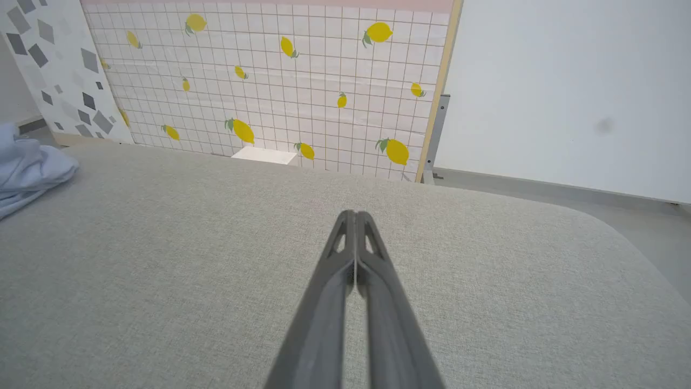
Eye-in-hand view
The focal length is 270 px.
I'd like the distance from the camera to the spot at <393, 38>.
(A) 40 centimeters (B) 75 centimeters (C) 254 centimeters (D) 138 centimeters
(B) 75 centimeters
Along the viewing direction, how far away is the spot at <623, 25>?
(A) 75 centimeters (B) 42 centimeters (C) 135 centimeters
(A) 75 centimeters
The spot at <534, 180> or the spot at <219, 17>, which one's closer?
(A) the spot at <534, 180> (B) the spot at <219, 17>
(B) the spot at <219, 17>
Q: distance between the spot at <393, 38> and the spot at <623, 25>?
(A) 143 centimeters (B) 584 centimeters (C) 71 centimeters (D) 289 centimeters
(C) 71 centimeters
